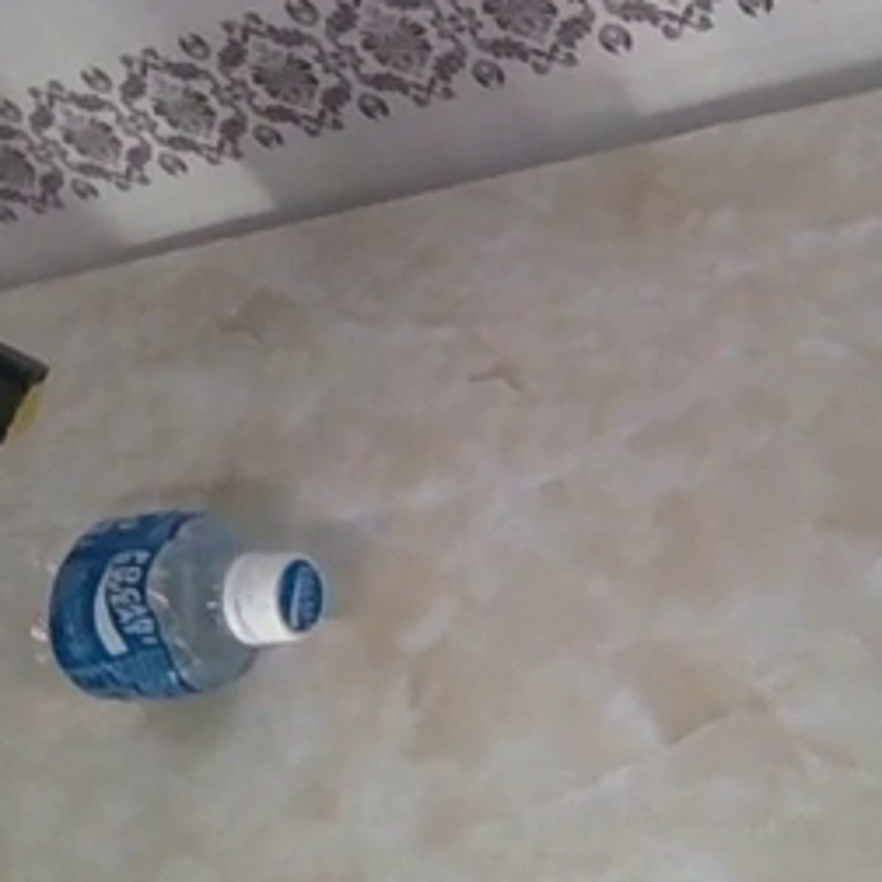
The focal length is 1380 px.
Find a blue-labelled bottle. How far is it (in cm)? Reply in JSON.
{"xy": [162, 603], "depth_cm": 46.4}
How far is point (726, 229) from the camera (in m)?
0.522
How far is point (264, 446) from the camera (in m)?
0.575
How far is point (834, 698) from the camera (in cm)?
38.7
